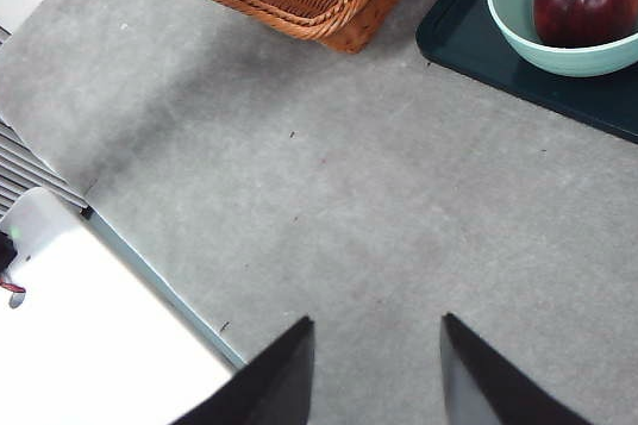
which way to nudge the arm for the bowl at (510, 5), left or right Right.
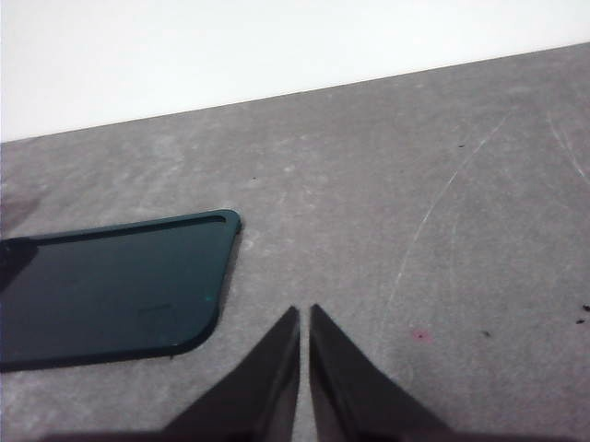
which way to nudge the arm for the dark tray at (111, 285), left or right Left.
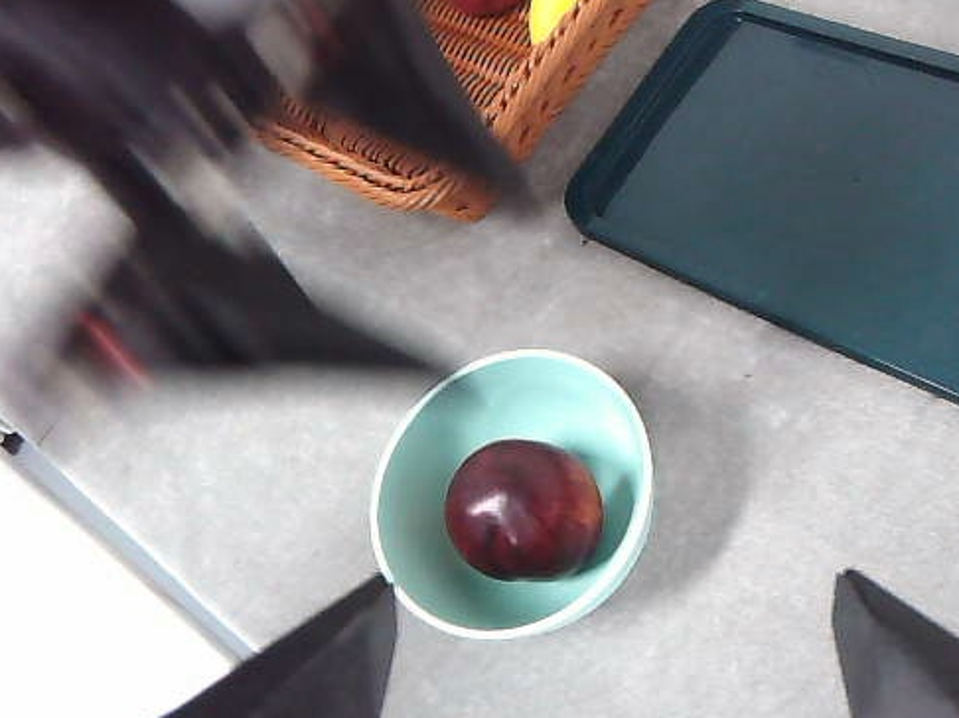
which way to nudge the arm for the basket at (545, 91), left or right Left.
